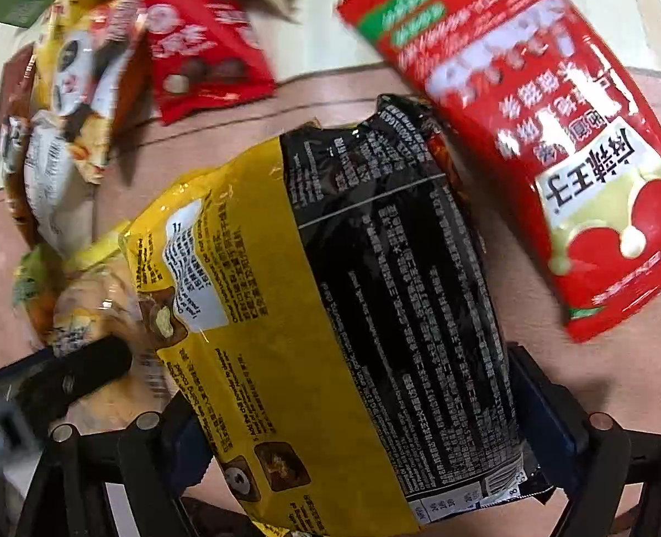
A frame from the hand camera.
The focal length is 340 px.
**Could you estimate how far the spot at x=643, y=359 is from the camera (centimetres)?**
Roughly 9.3 centimetres.

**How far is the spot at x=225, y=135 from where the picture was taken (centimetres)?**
Roughly 13.9 centimetres.

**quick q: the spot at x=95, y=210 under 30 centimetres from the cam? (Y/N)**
Y.

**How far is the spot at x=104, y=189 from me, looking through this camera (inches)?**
Roughly 6.7 inches.

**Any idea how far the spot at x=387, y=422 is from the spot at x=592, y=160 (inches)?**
Roughly 3.7 inches.

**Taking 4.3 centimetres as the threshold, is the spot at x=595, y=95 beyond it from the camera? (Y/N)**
Y.

